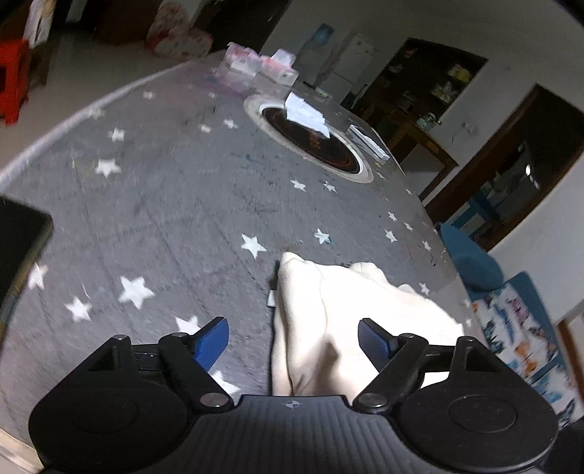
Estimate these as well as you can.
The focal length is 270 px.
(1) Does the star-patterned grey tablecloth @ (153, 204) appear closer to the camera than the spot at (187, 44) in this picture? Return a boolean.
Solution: True
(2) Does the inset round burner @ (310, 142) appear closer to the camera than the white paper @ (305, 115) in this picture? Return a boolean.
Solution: True
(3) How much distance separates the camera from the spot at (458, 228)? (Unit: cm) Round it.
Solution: 290 cm
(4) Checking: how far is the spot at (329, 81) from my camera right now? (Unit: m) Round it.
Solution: 3.80 m
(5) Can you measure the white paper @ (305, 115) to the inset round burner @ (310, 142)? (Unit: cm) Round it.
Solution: 15 cm
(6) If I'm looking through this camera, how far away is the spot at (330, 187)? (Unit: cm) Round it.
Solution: 40 cm
